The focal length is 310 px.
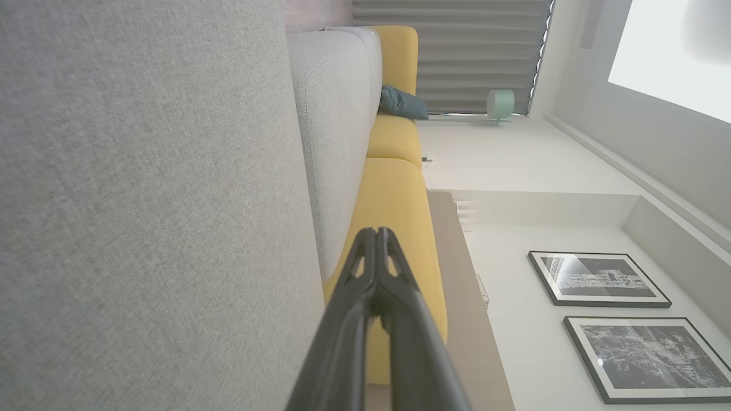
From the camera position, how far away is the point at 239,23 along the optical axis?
9.64 inches

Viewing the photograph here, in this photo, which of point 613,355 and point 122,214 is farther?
point 613,355

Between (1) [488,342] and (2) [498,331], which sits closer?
(1) [488,342]

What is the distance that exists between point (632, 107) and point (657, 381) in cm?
219.0

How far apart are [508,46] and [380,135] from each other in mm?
2310

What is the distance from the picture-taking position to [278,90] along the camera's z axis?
334 millimetres

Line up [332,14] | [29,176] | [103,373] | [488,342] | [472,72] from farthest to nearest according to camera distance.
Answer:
1. [472,72]
2. [332,14]
3. [488,342]
4. [103,373]
5. [29,176]

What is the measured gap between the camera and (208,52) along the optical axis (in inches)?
8.03

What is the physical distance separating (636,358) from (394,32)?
2.655 meters

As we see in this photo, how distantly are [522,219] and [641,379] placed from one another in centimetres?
117.2

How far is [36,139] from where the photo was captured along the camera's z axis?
4.27 inches

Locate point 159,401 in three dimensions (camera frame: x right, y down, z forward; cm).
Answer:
(-11.5, 10.9, 16.7)

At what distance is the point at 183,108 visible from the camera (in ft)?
0.594

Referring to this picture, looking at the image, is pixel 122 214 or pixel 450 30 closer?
pixel 122 214

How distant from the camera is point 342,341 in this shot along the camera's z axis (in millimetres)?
65

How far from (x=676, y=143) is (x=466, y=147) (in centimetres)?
146.5

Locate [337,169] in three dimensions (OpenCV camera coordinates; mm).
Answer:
(-67, -87, 751)

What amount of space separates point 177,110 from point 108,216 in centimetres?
7.1

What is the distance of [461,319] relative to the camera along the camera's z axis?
1.171m

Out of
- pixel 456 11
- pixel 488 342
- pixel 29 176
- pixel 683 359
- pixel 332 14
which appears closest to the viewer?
pixel 29 176

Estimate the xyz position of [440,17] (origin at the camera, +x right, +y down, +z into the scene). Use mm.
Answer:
(796, -1996, 3240)

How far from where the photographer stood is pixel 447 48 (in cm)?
339.4

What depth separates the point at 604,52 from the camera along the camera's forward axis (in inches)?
107.04
